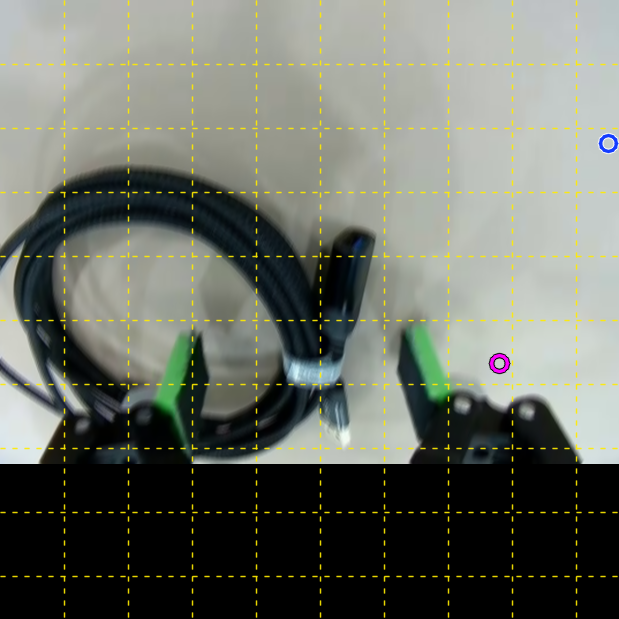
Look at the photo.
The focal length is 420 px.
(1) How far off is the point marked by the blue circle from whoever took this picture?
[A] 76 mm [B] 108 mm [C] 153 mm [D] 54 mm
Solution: [B]
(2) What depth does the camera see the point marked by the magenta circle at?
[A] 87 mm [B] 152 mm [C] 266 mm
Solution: [B]
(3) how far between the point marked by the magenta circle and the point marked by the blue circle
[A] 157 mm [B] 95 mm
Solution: [B]
